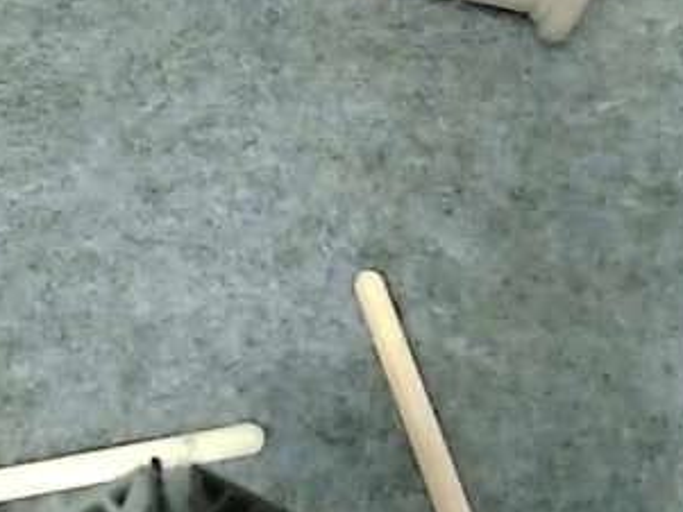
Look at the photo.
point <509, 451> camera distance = 185 mm.
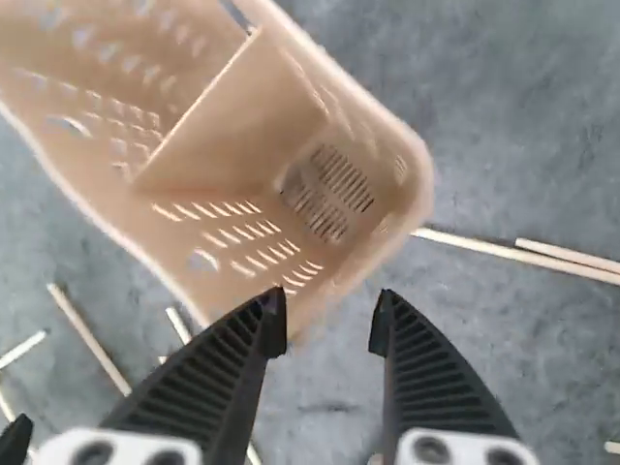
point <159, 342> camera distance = 313 mm.
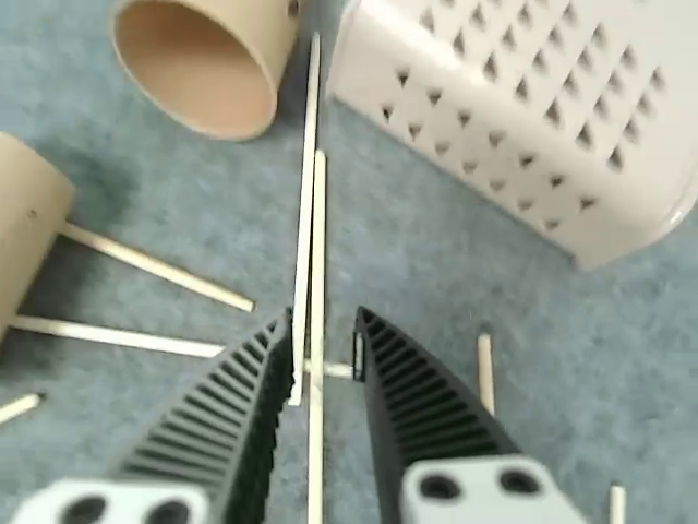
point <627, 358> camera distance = 252 mm.
